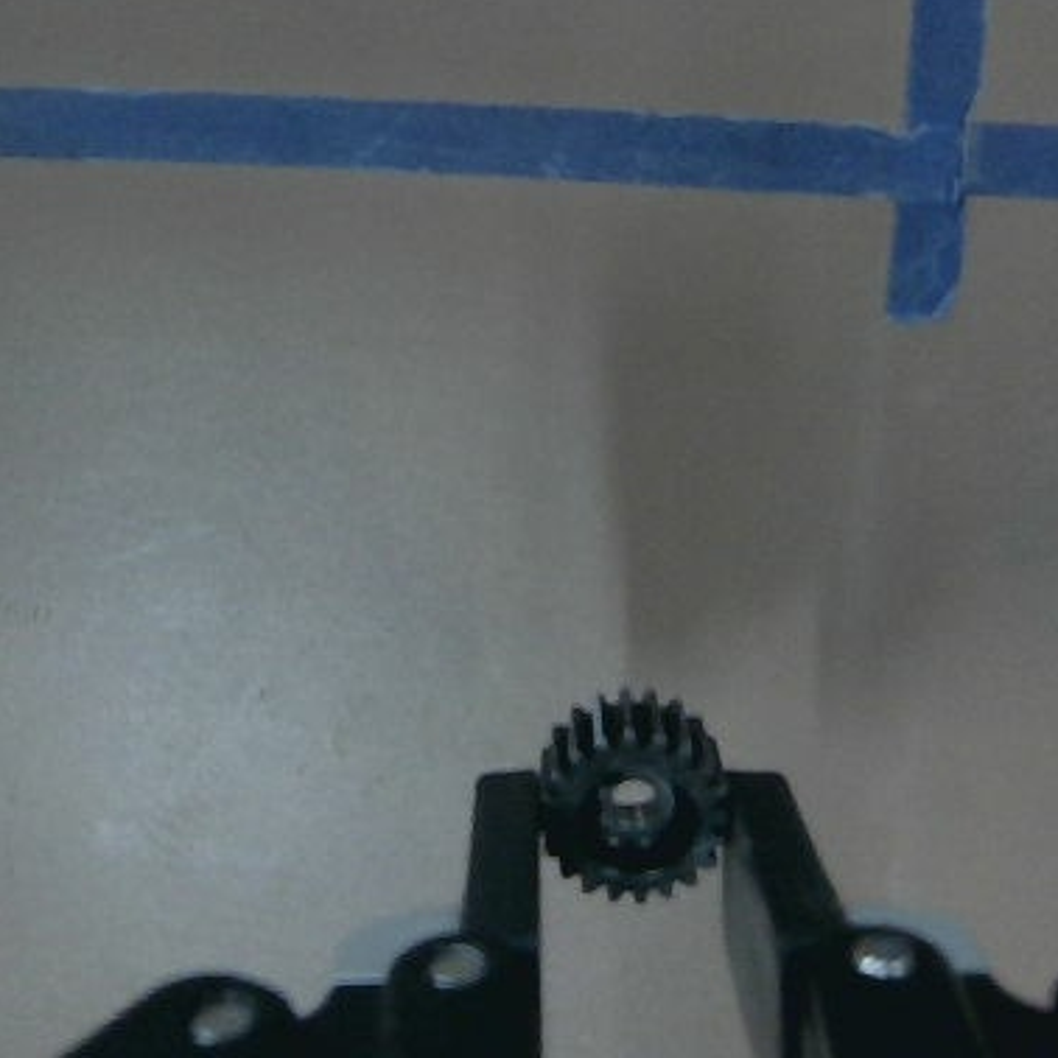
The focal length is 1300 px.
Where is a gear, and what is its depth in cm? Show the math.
Location: (631, 771)
Edge pixels: (629, 692), (641, 899)
Size in pixels = √((641 - 629)² + (899 - 692)²) = 207 px
True size ≈ 2.4 cm
Depth = focal length · true size / size in pixels = 1300 · 2.4 / 207 = 15.1 cm
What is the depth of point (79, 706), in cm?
20.0
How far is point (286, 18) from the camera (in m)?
0.184
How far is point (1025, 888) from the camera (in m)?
0.192
